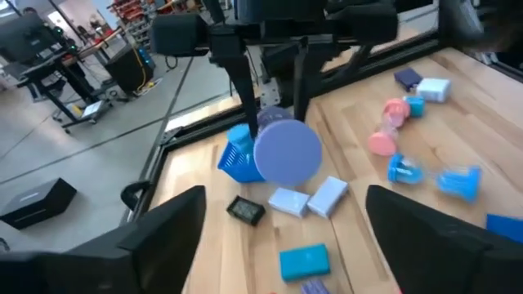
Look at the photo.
Sweeping a sheet leftward across the whole view, which ends up covered last: the dark blue block @ (505, 225) or the white power adapter @ (333, 189)?
A. the dark blue block
B. the white power adapter
B

If the image were rotated 180 degrees, which side of the white power adapter @ (333, 189) would the dark blue block @ (505, 225) be on, left or right?
A. left
B. right
A

